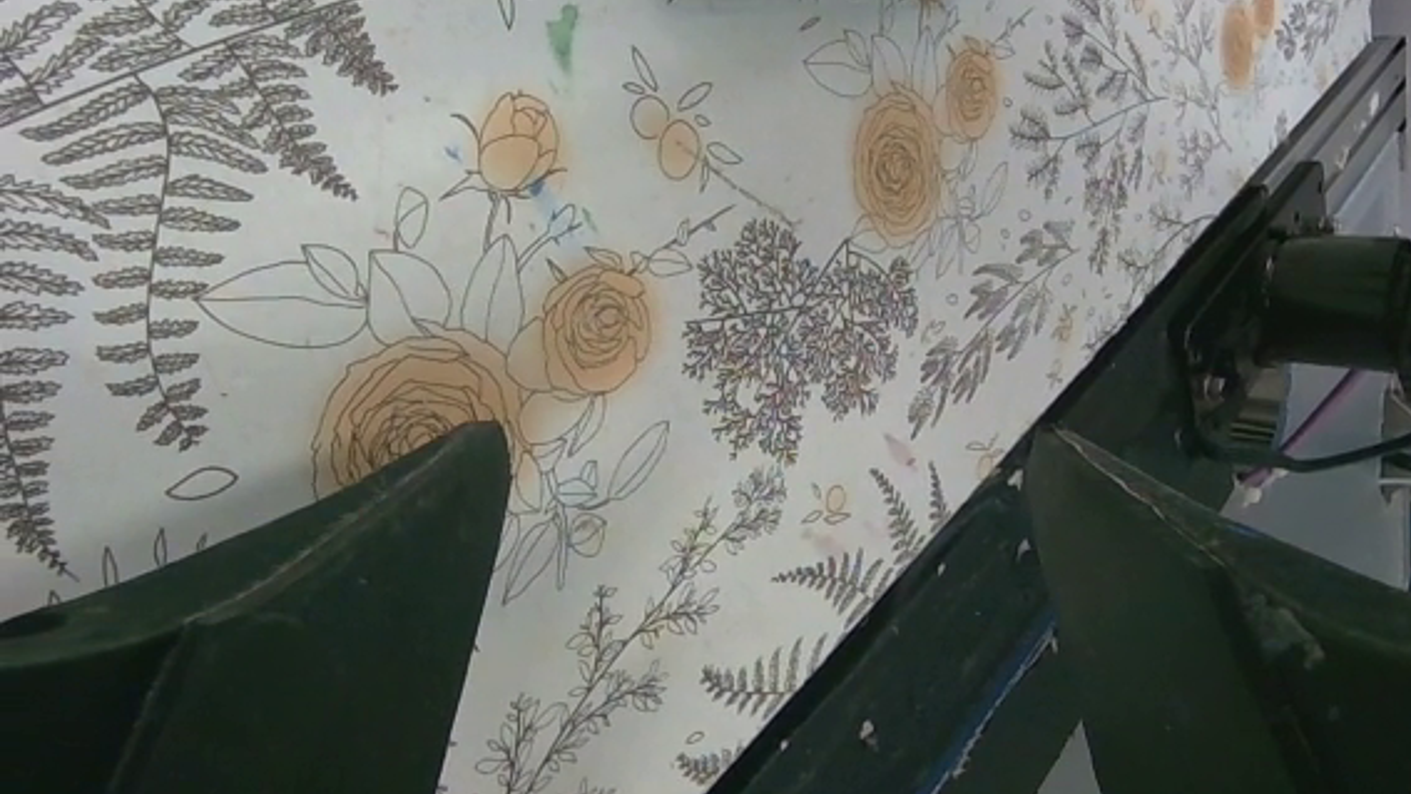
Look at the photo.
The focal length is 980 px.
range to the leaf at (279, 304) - 15.2 cm
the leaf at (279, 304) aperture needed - 1.2 cm
